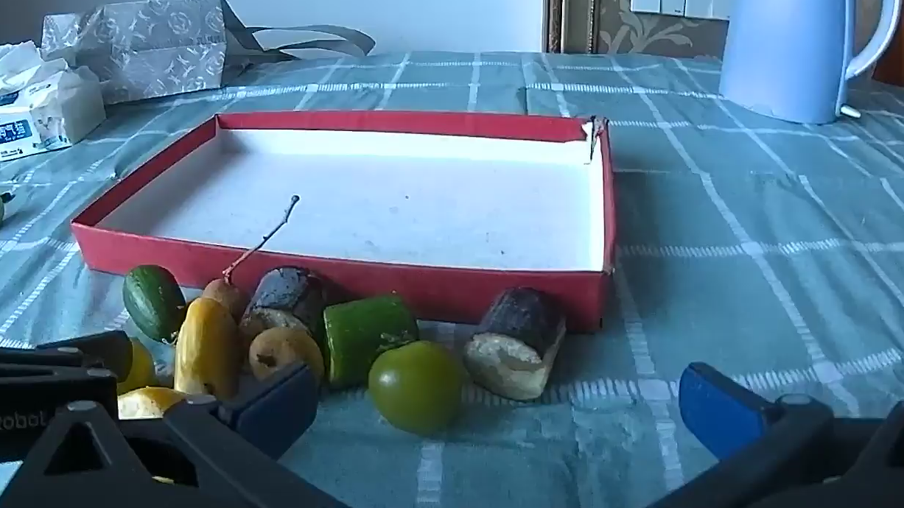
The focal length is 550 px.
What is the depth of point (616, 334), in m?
0.252
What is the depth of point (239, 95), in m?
0.574
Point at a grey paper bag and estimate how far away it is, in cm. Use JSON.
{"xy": [146, 48], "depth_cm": 55.6}
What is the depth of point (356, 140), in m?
0.417
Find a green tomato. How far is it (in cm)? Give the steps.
Location: (416, 381)
Endpoints: (368, 378), (460, 394)
Span in the image = √((460 - 368)² + (394 - 378)²) = 93 px
True span ≈ 3.5 cm
Distance from the camera = focal length · true span / span in the image = 550 · 3.5 / 93 = 20.7 cm
